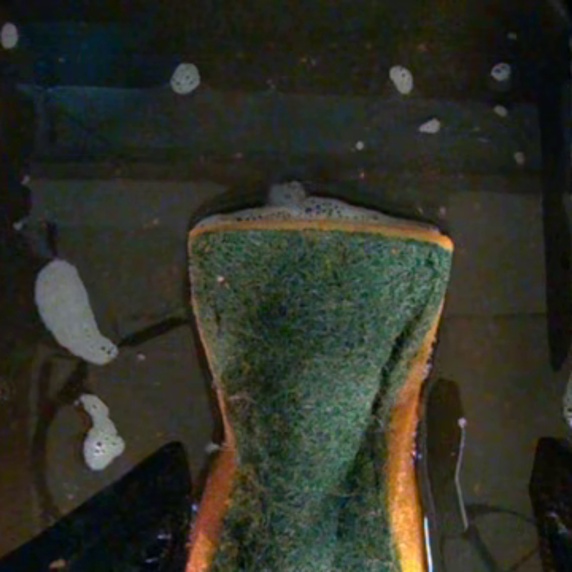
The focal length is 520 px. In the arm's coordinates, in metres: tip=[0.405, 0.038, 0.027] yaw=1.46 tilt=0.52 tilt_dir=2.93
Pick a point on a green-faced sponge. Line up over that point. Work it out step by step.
Green-faced sponge: at (316, 366)
Spot straight below the gripper: (358, 461)
Gap right in the picture ≈ -0.008 m
Gap up in the picture ≈ 0.018 m
Picture right, in the arm's axes = (cos(yaw), sin(yaw)) = (cos(1.46), sin(1.46)) = (0.111, 0.994)
Picture up, in the arm's axes = (-sin(yaw), cos(yaw)) = (-0.994, 0.111)
Move = gap right × picture right + gap up × picture up = -0.008 × (0.111, 0.994) + 0.018 × (-0.994, 0.111) = (-0.019, -0.006) m
Target = tip + move = (0.405, 0.038) + (-0.019, -0.006) = (0.386, 0.032) m
Length of the move = √((-0.019)² + (-0.006)²) = 0.01992 m
Already lined up (within 0.02 m)? 0.01992 < 0.02, so yes
